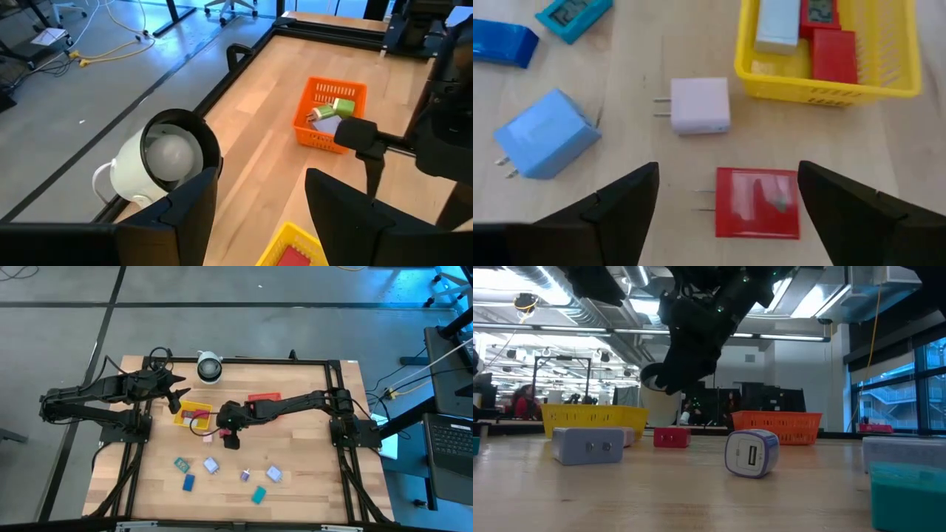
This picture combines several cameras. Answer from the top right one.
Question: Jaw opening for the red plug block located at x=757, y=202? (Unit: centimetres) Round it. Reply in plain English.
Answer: Something like 5 cm.

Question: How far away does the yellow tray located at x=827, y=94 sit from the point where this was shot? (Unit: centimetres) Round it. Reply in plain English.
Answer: About 17 cm.

